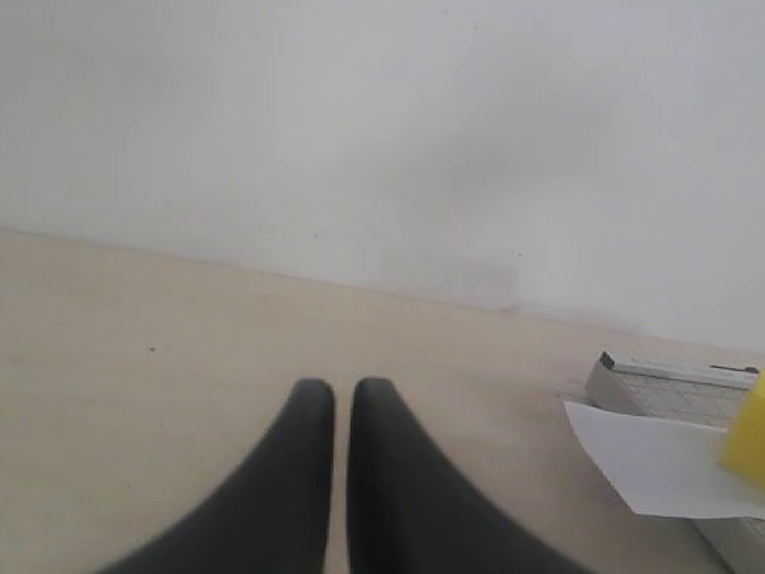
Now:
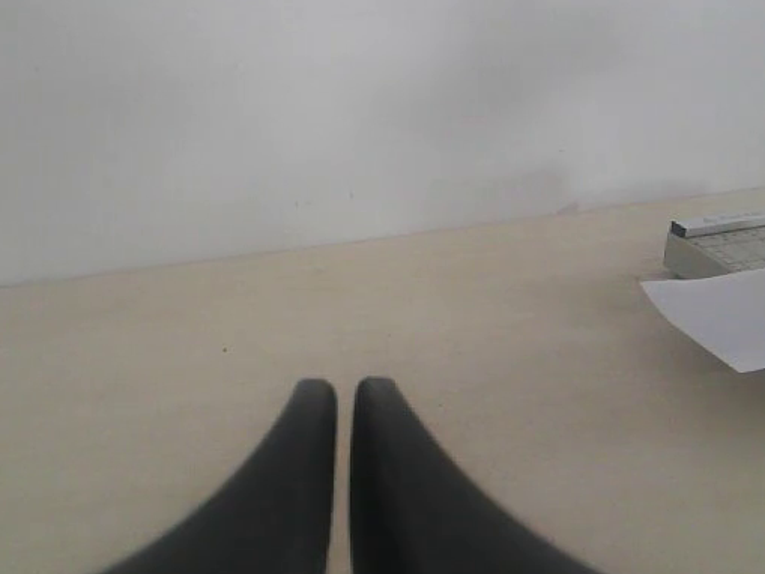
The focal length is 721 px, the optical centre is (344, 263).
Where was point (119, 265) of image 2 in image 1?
[69, 237]
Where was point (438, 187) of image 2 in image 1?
[400, 255]
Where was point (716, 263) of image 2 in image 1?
[633, 403]
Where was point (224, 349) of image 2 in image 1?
[154, 352]
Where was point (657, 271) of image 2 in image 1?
[578, 393]
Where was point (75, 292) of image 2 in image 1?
[17, 251]
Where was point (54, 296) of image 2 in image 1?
out of view
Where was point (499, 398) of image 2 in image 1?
hidden
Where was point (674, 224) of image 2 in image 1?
[604, 354]
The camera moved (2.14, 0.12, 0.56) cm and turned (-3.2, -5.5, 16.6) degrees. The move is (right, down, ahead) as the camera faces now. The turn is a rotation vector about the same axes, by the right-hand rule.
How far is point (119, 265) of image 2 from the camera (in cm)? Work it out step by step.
Same point in image 1: (69, 237)
Lens distortion: small
With the camera's turn undone = (69, 237) rotated by (3.2, 5.5, -16.6) degrees = (143, 266)
Disparity in x = 143 − 119 = 24 px
Pixels from centre = 143 − 344 = -201 px
Depth = (focal length × move right − pixels from centre × move ahead) ÷ disparity = (721 × 2.14 − (-201) × 0.56) ÷ 24 = (1542.94 − (-112.56)) ÷ 24 = 1655.5 ÷ 24 = 69.0 cm
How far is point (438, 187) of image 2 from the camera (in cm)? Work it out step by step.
Same point in image 1: (400, 255)
Lens distortion: small
With the camera's turn undone = (400, 255) rotated by (3.2, 5.5, -16.6) degrees = (459, 189)
Disparity in x = 459 − 438 = 21 px
Pixels from centre = 459 − 344 = 115 px
Depth = (focal length × move right − pixels from centre × move ahead) ÷ disparity = (721 × 2.14 − 115 × 0.56) ÷ 21 = (1542.94 − 64.4) ÷ 21 = 1478.54 ÷ 21 = 70.4 cm
